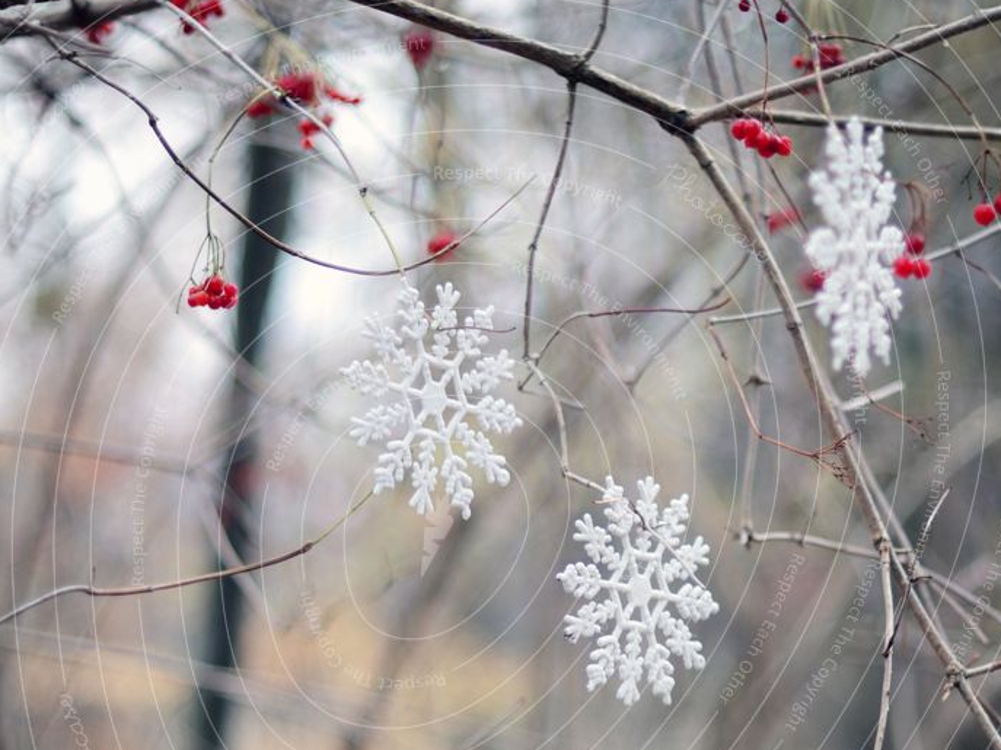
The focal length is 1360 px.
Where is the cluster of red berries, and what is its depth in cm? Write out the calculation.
Pixel: (305, 98)
Edge pixels: (251, 102), (362, 101)
Size in pixels = √((362 - 251)² + (102 - 101)²) = 111 px
True size ≈ 4.6 cm
Depth = focal length × true size / size in pixels = 1360 × 4.6 / 111 = 56.4 cm
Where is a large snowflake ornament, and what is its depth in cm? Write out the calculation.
Pixel: (856, 245)
Edge pixels: (853, 120), (858, 376)
Size in pixels = √((858 - 853)² + (376 - 120)²) = 256 px
True size ≈ 10.7 cm
Depth = focal length × true size / size in pixels = 1360 × 10.7 / 256 = 56.8 cm
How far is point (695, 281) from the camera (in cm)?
62.8
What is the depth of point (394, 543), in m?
0.587
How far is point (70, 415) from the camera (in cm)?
56.8
